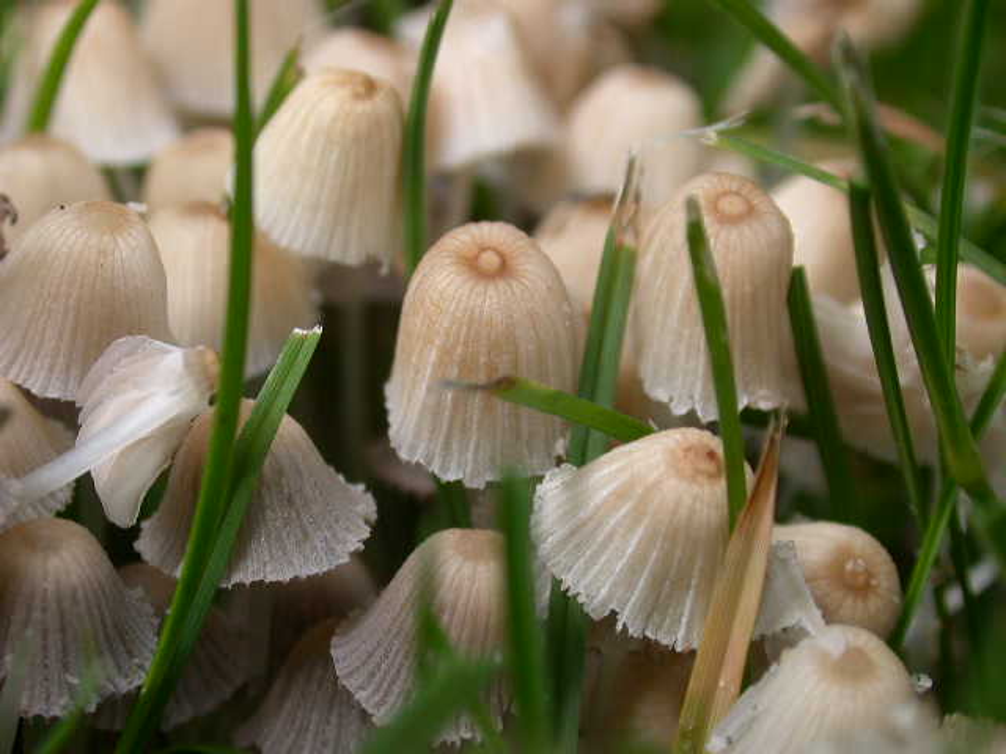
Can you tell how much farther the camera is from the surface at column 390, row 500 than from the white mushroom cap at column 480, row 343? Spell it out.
three centimetres
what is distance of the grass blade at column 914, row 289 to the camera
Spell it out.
ten centimetres
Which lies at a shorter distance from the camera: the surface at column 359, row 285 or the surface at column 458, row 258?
the surface at column 458, row 258
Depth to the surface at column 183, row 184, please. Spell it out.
fourteen centimetres
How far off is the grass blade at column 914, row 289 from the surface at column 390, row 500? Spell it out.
five centimetres
